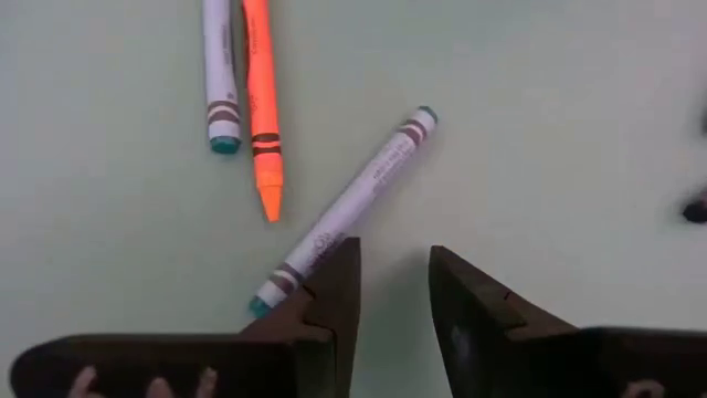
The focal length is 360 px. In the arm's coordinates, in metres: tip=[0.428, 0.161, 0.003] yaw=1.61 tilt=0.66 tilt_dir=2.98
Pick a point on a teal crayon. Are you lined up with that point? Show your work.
Teal crayon: pixel (348, 210)
Spot straight below the gripper: (393, 262)
Error right in the picture ≈ -0.014 m
Error up in the picture ≈ 0.014 m
Picture right, in the arm's axes = (cos(yaw), sin(yaw)) = (cos(1.61), sin(1.61)) = (-0.039, 0.999)
Picture up, in the arm's axes = (-sin(yaw), cos(yaw)) = (-0.999, -0.039)
Move = error right * picture right + error up * picture up = -0.014 * (-0.039, 0.999) + 0.014 * (-0.999, -0.039) = (-0.013, -0.015) m
Target = tip + move = (0.428, 0.161) + (-0.013, -0.015) = (0.415, 0.146) m
Length of the move = sqrt((-0.013)^2 + (-0.015)^2) = 0.01985 m
Lined up (within 0.02 m)? 0.01985 < 0.02, so yes
